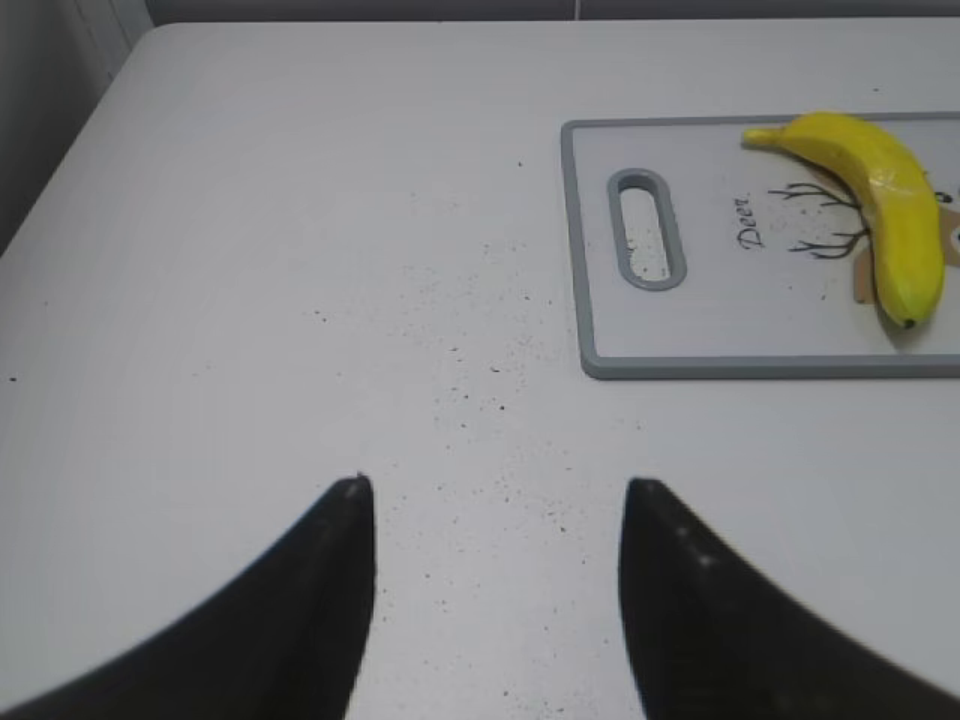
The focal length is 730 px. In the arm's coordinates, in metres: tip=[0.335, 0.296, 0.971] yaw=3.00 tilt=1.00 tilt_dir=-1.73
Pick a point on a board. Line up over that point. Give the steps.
Board: pixel (705, 365)
Where the gripper would land: below the picture
Gap right in the picture ≈ 0.123 m
Gap up in the picture ≈ 0.184 m
Picture right, in the arm's axes = (cos(yaw), sin(yaw)) = (cos(3.00), sin(3.00)) = (-0.990, 0.141)
Picture up, in the arm's axes = (-sin(yaw), cos(yaw)) = (-0.141, -0.990)
Move = gap right × picture right + gap up × picture up = 0.123 × (-0.990, 0.141) + 0.184 × (-0.141, -0.990) = (-0.148, -0.165) m
New position = tip + move = (0.335, 0.296) + (-0.148, -0.165) = (0.187, 0.131) m
Distance to move = √((-0.148)² + (-0.165)²) = 0.222 m
Lined up to begin with (within 0.02 m)? 0.222 ≥ 0.02, so no
